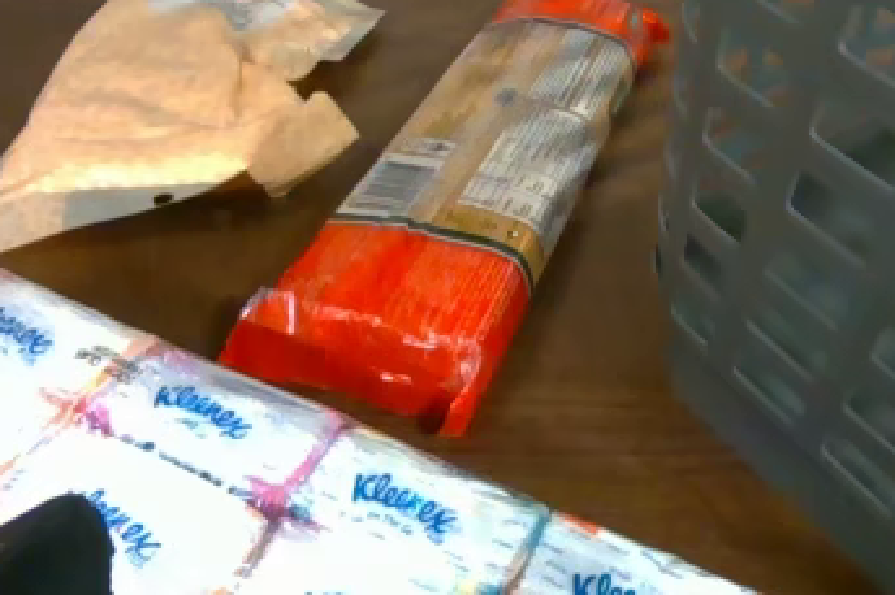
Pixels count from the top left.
A caption banner slides in from one edge of the photo. From which edge, bottom or top, must it come to cover the tissue pack seen at (264,502) before the red packet seen at (459,203)?
bottom

Moving your eyes downward from the top of the picture, which do you hit first: the red packet seen at (459,203) or the tissue pack seen at (264,502)?
the red packet

Which way, left or right in the camera's view, would the tissue pack seen at (264,502) move if kicked on the side turned away from the red packet seen at (459,203)?
right

When listing objects in order starting from the image's left edge, does the red packet seen at (459,203) come after or before the gripper?
before

